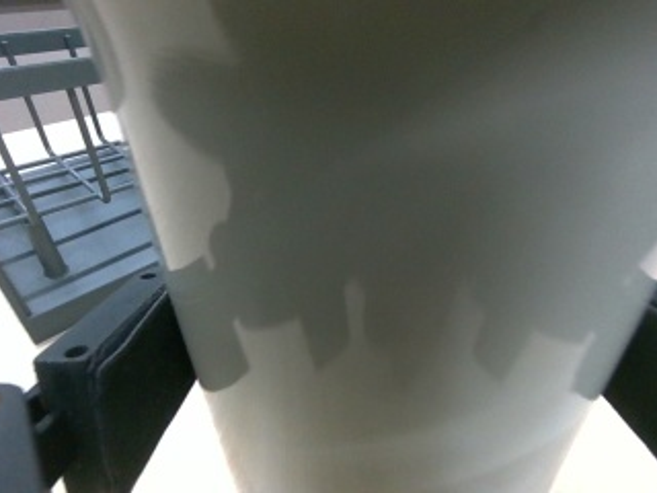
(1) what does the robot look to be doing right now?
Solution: It seems to be gripping or about to grip a pale, tapered cup-like object.
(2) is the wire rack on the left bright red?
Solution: No, it's grey-blue.
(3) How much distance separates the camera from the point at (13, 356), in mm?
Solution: 182mm
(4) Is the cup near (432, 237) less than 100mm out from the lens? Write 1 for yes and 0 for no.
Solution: 1
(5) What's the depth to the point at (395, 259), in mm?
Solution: 47mm
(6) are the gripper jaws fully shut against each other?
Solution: No, they're apart, with a pale object between them.
